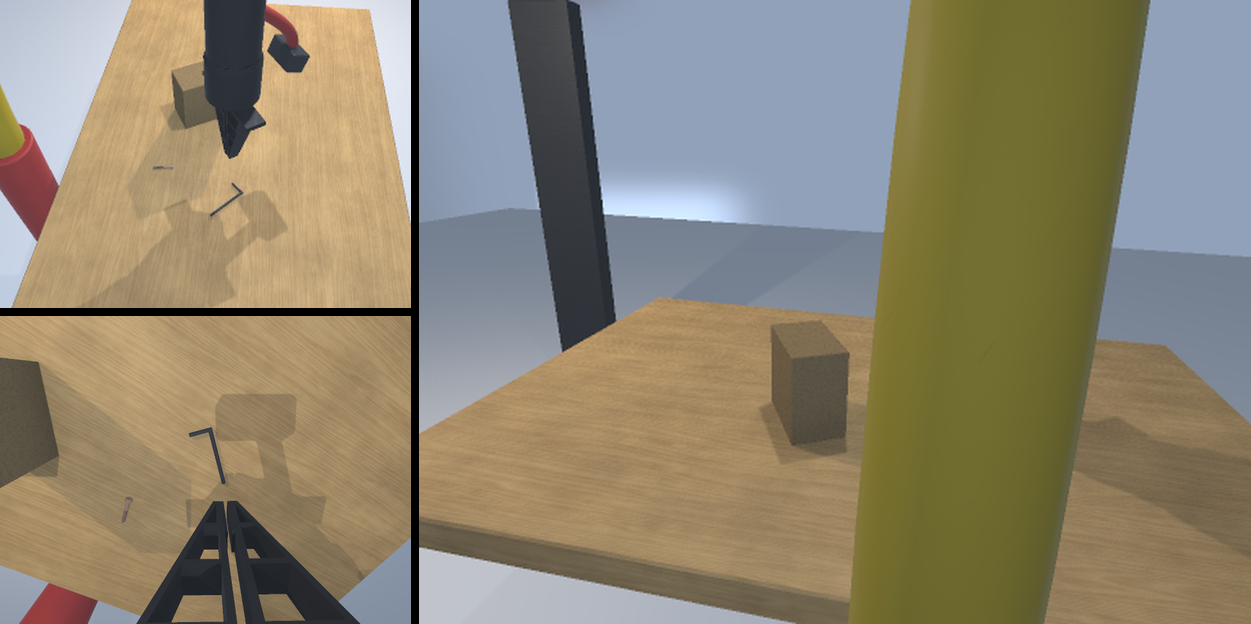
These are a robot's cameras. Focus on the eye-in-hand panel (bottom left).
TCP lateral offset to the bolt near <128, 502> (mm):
95 left
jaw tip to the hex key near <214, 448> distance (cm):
10.9
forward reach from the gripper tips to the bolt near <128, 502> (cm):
10.2
